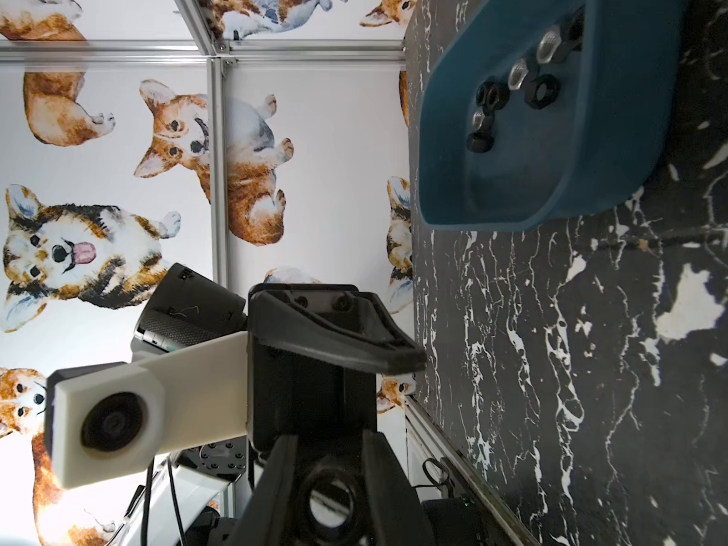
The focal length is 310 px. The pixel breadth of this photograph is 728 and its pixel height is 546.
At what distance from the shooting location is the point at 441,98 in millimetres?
388

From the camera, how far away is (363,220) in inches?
28.21

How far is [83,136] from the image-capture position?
622 mm

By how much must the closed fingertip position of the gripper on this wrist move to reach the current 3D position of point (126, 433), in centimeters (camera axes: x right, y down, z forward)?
(-9.2, 1.2, 2.5)

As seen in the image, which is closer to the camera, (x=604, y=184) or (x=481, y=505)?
(x=604, y=184)

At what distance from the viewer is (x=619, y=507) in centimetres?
22.7

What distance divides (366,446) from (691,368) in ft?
0.671

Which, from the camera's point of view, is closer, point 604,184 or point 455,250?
point 604,184

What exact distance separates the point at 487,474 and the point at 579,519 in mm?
137

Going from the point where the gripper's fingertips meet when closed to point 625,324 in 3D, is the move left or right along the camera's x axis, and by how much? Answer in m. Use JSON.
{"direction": "right", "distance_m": 0.180}

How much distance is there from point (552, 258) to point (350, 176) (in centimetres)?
51.5

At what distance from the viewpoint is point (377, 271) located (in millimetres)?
720

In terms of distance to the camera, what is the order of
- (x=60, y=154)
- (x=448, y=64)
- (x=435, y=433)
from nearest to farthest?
1. (x=448, y=64)
2. (x=435, y=433)
3. (x=60, y=154)

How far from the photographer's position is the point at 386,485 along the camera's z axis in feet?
0.242

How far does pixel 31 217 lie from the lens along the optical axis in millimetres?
601

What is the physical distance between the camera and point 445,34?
1.585 ft

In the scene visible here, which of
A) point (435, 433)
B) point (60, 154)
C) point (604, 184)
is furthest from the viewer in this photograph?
point (60, 154)

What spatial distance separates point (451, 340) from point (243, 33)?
72.0cm

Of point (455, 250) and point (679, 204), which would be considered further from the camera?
point (455, 250)

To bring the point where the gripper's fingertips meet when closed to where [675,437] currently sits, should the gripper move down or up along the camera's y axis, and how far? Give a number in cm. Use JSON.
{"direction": "down", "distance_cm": 3.6}

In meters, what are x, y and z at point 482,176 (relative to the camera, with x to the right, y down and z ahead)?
(0.138, -0.106, 0.380)

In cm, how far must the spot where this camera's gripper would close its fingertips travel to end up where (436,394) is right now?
48.6

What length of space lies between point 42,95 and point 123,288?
1.450 feet

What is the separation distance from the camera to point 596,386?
24.3 centimetres

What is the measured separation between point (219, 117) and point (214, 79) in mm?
78

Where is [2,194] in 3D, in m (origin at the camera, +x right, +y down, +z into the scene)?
(-0.802, -0.162, 0.593)

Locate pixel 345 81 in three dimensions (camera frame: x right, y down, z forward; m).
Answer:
(-0.047, -0.417, 0.719)
